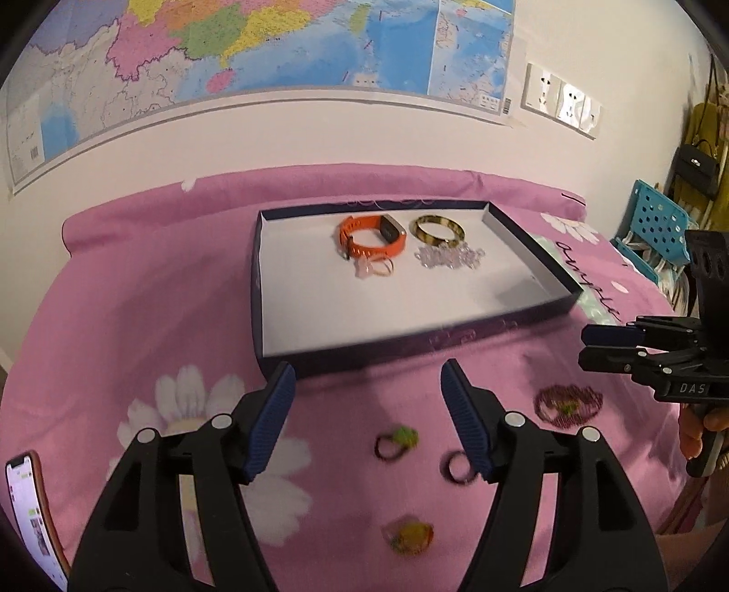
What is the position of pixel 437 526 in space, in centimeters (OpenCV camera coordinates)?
(3.8, 12.5, 10.8)

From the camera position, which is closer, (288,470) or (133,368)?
(288,470)

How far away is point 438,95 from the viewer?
0.316 meters

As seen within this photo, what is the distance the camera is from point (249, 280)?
0.233 meters

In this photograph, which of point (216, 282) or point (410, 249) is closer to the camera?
point (216, 282)

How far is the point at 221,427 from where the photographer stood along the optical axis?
6.9 centimetres

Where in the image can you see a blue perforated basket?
(656, 228)

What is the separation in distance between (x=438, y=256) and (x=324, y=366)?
172 millimetres

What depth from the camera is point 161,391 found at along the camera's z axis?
14.5 cm

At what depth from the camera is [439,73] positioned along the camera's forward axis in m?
0.291

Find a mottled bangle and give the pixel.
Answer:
(440, 228)

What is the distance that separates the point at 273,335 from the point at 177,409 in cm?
8.8

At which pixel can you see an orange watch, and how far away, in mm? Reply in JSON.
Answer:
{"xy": [372, 237], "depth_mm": 295}

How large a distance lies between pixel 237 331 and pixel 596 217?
2.779 ft

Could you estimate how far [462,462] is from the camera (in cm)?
13.7

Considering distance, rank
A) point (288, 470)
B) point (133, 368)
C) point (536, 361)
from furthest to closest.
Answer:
point (536, 361) → point (133, 368) → point (288, 470)

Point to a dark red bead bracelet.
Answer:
(567, 406)

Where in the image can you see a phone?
[32, 515]

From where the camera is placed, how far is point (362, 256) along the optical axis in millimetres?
256

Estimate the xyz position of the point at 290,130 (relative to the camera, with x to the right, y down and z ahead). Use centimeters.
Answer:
(-9.9, -21.4, 31.2)

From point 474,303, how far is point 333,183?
0.794 ft

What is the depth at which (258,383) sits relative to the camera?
6.50 inches

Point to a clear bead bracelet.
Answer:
(449, 258)
